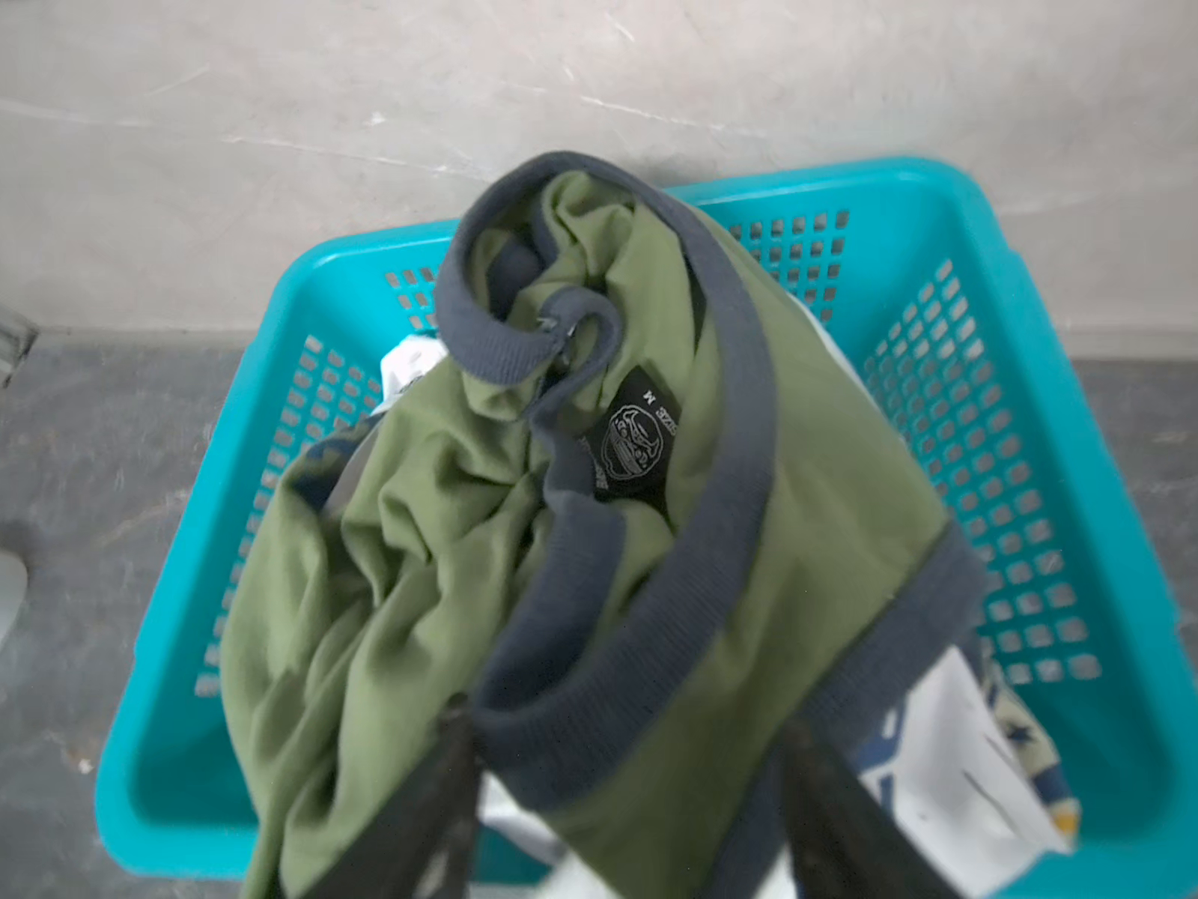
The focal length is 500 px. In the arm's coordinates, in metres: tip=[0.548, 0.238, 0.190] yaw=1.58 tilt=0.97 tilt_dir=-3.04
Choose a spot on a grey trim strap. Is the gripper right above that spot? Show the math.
Grey trim strap: at (557, 725)
Where the gripper would land: (639, 735)
Offset right in the picture ≈ -0.015 m
Offset up in the picture ≈ 0.002 m
Picture right, in the arm's axes = (cos(yaw), sin(yaw)) = (cos(1.58), sin(1.58)) = (-0.009, 1.000)
Picture up, in the arm's axes = (-sin(yaw), cos(yaw)) = (-1.000, -0.009)
Move = offset right × picture right + offset up × picture up = -0.015 × (-0.009, 1.000) + 0.002 × (-1.000, -0.009) = (-0.002, -0.015) m
Goal = tip + move = (0.548, 0.238) + (-0.002, -0.015) = (0.546, 0.223) m
Length of the move = √((-0.002)² + (-0.015)²) = 0.015 m
Lined up (within 0.02 m)? 0.015 < 0.02, so yes
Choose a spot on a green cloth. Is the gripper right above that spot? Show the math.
Green cloth: at (377, 572)
Where the gripper would land: (639, 735)
Offset right in the picture ≈ -0.088 m
Offset up in the picture ≈ 0.044 m
Picture right, in the arm's axes = (cos(yaw), sin(yaw)) = (cos(1.58), sin(1.58)) = (-0.009, 1.000)
Picture up, in the arm's axes = (-sin(yaw), cos(yaw)) = (-1.000, -0.009)
Move = offset right × picture right + offset up × picture up = -0.088 × (-0.009, 1.000) + 0.044 × (-1.000, -0.009) = (-0.043, -0.088) m
Goal = tip + move = (0.548, 0.238) + (-0.043, -0.088) = (0.505, 0.150) m
Length of the move = √((-0.043)² + (-0.088)²) = 0.098 m
Lined up (within 0.02 m)? 0.098 ≥ 0.02, so no
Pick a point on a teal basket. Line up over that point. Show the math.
Teal basket: at (877, 238)
Where the gripper would land: (639, 735)
Offset right in the picture ≈ 0.112 m
Offset up in the picture ≈ 0.204 m
Picture right, in the arm's axes = (cos(yaw), sin(yaw)) = (cos(1.58), sin(1.58)) = (-0.009, 1.000)
Picture up, in the arm's axes = (-sin(yaw), cos(yaw)) = (-1.000, -0.009)
Move = offset right × picture right + offset up × picture up = 0.112 × (-0.009, 1.000) + 0.204 × (-1.000, -0.009) = (-0.205, 0.110) m
Goal = tip + move = (0.548, 0.238) + (-0.205, 0.110) = (0.343, 0.348) m
Length of the move = √((-0.205)² + 0.110²) = 0.233 m
Lined up before the move (within 0.02 m)? 0.233 ≥ 0.02, so no
